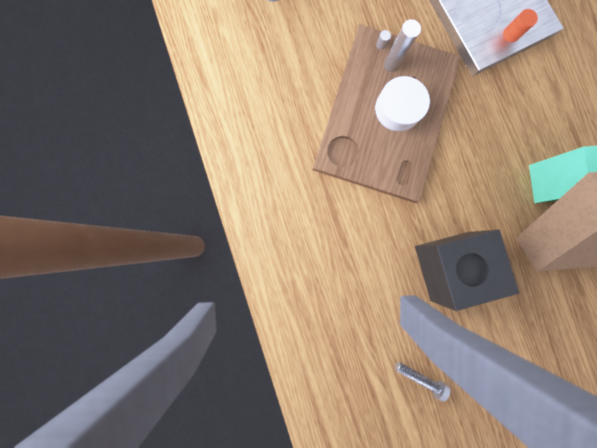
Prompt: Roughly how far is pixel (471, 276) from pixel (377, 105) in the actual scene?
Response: approx. 0.202 m

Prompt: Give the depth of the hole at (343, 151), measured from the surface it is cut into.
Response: approx. 0.006 m

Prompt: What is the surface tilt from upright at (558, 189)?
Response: approx. 0°

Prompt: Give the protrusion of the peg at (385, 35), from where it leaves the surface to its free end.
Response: approx. 0.015 m

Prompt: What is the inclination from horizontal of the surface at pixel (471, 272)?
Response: approx. 0°

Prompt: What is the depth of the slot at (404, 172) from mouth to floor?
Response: approx. 0.004 m

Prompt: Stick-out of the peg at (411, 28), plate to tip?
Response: approx. 0.056 m

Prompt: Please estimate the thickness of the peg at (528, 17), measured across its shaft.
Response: approx. 0.020 m

